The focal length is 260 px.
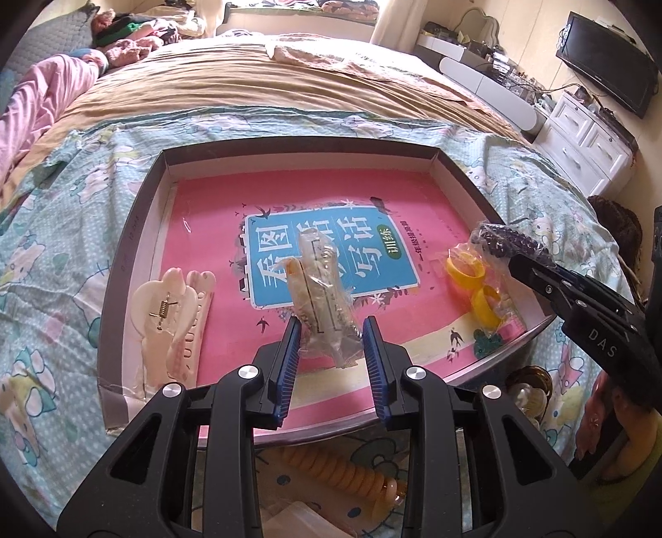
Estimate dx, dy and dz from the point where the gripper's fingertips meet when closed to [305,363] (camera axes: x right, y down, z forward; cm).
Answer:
(-1.4, 2.1, 0.7)

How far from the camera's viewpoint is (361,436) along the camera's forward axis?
0.393ft

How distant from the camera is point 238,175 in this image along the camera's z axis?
0.220 metres

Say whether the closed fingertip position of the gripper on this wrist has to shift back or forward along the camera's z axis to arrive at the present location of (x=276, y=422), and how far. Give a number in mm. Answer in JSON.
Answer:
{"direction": "back", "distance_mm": 64}

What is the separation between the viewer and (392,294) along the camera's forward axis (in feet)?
0.572

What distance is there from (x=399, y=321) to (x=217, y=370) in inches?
4.64

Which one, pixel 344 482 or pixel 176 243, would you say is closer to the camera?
pixel 344 482

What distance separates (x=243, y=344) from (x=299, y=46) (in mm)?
1108

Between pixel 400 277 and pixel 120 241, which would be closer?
pixel 120 241

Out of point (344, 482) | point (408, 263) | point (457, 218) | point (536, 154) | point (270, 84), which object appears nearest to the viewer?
point (344, 482)

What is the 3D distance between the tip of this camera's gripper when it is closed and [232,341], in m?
0.058

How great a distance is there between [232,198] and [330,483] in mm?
217

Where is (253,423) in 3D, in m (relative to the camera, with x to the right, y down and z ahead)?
(-0.024, 0.049, 0.065)

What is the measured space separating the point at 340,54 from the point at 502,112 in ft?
3.990

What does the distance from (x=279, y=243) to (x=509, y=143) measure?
2.103ft

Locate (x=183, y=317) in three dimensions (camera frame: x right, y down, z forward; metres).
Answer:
(-0.070, 0.025, 0.105)

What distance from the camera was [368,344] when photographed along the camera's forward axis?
104 millimetres

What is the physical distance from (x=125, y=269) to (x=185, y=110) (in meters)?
0.329

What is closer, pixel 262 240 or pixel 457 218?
pixel 262 240

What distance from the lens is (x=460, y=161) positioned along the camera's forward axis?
322 millimetres

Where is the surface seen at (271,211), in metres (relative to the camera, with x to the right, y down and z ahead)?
(-0.049, -0.044, 0.201)

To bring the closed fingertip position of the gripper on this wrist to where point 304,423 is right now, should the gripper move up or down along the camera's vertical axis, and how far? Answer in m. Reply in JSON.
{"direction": "down", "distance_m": 0.049}

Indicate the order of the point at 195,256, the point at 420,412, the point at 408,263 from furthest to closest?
the point at 408,263
the point at 195,256
the point at 420,412

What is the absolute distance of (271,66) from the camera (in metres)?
0.497

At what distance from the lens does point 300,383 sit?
130 millimetres

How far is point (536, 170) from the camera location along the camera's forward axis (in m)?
0.425

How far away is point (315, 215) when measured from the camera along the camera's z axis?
8.05 inches
